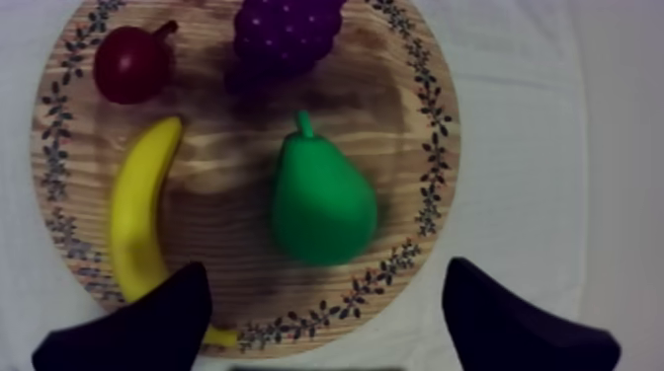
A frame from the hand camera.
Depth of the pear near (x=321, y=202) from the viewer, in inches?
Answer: approx. 8 inches
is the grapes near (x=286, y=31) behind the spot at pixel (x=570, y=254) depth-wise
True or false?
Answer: false
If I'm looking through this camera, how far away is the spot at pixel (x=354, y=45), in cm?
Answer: approx. 25 centimetres
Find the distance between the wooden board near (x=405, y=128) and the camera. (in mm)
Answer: approx. 268 millimetres
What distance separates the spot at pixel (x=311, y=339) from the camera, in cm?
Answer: approx. 25 centimetres
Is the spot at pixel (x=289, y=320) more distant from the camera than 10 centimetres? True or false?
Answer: true
